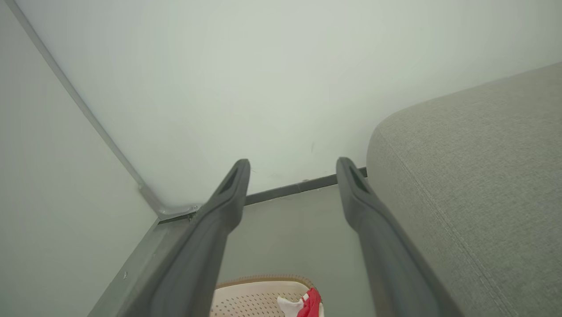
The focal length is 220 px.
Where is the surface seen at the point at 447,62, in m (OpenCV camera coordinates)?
(0.496, -0.287, 0.659)

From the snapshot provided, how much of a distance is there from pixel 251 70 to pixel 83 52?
588 millimetres

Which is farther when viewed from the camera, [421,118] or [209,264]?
[421,118]

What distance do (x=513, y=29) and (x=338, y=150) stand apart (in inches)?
23.33

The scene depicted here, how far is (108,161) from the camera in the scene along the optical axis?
87.5 cm

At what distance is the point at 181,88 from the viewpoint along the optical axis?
0.778 m

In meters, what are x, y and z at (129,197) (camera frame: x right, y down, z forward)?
(-0.636, 0.161, 0.906)

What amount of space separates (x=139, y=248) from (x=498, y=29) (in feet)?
4.626

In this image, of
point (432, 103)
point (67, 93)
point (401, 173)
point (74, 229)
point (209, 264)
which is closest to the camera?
point (209, 264)

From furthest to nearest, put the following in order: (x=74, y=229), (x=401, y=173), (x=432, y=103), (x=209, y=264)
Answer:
(x=74, y=229)
(x=432, y=103)
(x=401, y=173)
(x=209, y=264)

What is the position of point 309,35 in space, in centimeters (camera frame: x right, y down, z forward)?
(8.3, -35.7, 66.1)

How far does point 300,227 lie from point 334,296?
27.6 cm

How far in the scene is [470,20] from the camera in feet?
1.962

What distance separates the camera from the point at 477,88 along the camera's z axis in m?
0.429

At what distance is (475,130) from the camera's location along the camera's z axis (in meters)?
0.317

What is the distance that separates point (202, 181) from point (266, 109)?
448 millimetres

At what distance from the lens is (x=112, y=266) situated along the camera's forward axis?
2.420 feet

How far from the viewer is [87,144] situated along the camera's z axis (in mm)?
819

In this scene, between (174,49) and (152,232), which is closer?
(174,49)

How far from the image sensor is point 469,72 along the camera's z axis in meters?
0.667

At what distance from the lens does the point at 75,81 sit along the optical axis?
0.801 meters

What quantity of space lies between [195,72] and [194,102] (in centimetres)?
10.2

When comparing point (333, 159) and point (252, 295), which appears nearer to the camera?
point (252, 295)
